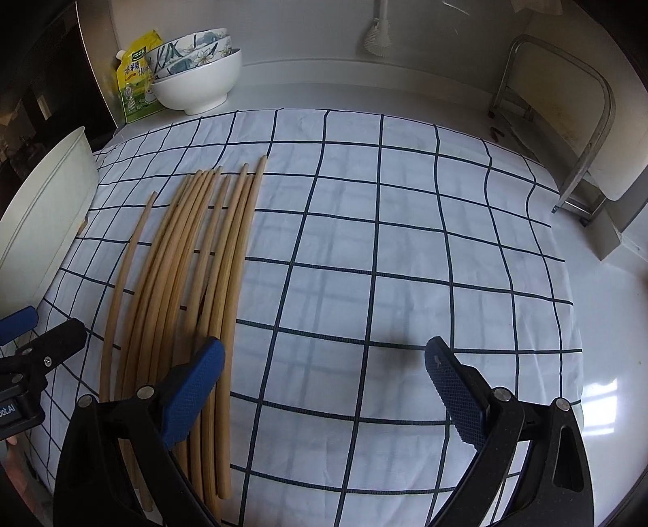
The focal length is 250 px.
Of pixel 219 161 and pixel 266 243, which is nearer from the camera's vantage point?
pixel 266 243

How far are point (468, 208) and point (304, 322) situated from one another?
14.7cm

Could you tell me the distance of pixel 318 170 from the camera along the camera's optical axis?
18.1 centimetres

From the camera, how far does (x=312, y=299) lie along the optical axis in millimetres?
132

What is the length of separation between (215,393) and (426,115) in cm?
34.5

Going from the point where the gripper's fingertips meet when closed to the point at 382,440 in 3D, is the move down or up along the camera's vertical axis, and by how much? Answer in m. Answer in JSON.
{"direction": "down", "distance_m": 0.041}

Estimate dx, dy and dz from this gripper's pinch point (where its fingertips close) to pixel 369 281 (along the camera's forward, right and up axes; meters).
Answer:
(0.007, 0.023, 0.034)

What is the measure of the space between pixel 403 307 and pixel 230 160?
0.184 m

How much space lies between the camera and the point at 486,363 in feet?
0.362

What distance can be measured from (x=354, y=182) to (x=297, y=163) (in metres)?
0.050

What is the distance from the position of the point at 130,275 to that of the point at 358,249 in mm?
160

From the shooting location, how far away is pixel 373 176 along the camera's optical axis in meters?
0.177

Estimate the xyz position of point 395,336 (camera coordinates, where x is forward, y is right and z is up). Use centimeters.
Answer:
(12.1, 3.6, -3.1)

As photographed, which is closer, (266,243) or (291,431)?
(291,431)

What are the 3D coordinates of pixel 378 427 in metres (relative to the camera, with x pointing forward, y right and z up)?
(0.101, 0.025, -0.071)

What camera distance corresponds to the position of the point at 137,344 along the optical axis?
11.3 centimetres

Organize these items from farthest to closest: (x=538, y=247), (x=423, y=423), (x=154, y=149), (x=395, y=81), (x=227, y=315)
1. (x=395, y=81)
2. (x=154, y=149)
3. (x=538, y=247)
4. (x=227, y=315)
5. (x=423, y=423)

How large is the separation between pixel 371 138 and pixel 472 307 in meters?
0.148

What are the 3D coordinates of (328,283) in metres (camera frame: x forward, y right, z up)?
(0.136, 0.002, -0.004)

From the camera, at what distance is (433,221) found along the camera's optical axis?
156 millimetres

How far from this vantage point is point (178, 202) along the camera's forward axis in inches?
6.61

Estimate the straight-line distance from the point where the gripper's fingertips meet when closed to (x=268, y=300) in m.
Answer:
0.040

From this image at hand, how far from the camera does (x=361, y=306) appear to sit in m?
0.130

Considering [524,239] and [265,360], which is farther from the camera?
[524,239]

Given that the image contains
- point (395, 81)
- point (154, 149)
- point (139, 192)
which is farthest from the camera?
point (395, 81)

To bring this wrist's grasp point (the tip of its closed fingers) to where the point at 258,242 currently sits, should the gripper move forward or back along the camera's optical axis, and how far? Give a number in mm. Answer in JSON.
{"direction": "forward", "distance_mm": 21}

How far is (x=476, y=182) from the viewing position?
169 millimetres
